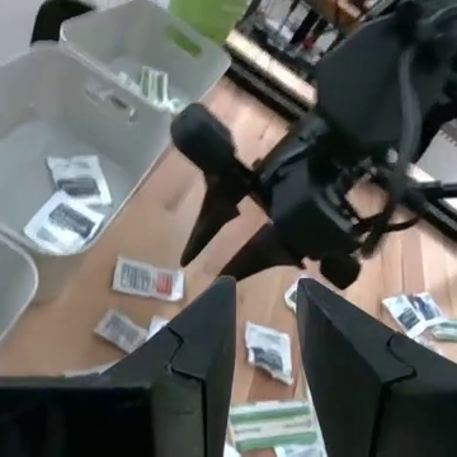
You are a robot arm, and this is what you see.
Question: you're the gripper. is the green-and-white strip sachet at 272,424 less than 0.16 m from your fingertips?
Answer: No

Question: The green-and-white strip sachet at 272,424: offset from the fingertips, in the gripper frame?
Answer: Right 0.021 m, down 0.209 m and forward 0.166 m

